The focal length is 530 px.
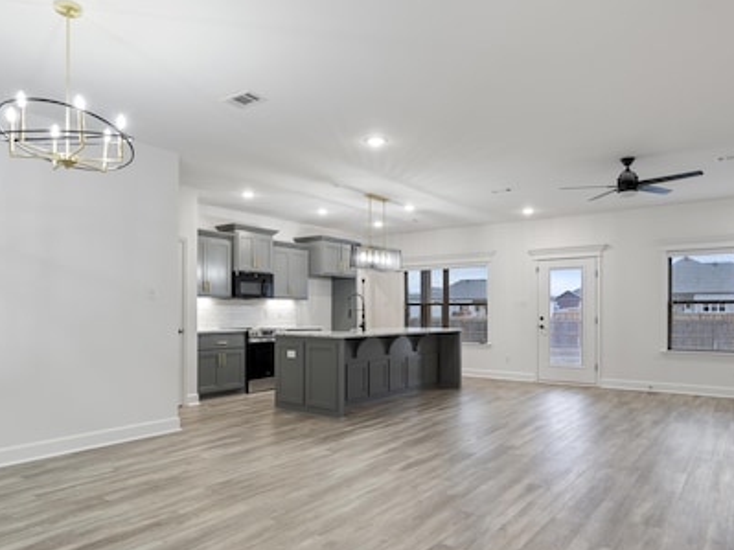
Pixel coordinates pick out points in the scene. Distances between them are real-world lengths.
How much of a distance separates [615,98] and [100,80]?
3.84 metres

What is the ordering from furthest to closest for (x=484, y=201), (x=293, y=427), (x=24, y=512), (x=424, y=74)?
1. (x=484, y=201)
2. (x=293, y=427)
3. (x=424, y=74)
4. (x=24, y=512)

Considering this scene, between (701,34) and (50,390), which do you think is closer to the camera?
(701,34)

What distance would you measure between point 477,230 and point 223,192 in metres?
4.94

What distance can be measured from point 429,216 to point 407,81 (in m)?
5.30

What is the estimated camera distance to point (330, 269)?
9514 mm

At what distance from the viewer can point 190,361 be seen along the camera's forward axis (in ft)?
22.5

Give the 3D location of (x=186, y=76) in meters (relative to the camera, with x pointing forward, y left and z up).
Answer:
(3.76, 1.27, 1.38)

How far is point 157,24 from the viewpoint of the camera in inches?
123

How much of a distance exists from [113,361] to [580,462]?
4.23 meters

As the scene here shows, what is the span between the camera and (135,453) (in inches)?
172

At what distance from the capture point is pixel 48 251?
4383mm

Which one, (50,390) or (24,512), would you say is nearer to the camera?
(24,512)

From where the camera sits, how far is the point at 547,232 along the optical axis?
30.8ft

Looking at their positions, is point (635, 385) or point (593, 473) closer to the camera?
point (593, 473)

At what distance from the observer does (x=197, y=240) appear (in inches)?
290

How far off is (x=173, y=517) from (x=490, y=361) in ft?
25.1

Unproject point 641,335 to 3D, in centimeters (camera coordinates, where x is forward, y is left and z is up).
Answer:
(838, -426, -98)

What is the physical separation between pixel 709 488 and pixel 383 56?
3701 millimetres

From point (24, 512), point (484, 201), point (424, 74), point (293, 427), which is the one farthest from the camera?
point (484, 201)

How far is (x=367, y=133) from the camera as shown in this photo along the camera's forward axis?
16.3 feet

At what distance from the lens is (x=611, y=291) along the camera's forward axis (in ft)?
28.6

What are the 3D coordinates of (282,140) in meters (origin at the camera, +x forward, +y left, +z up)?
(5.15, 0.83, 1.27)
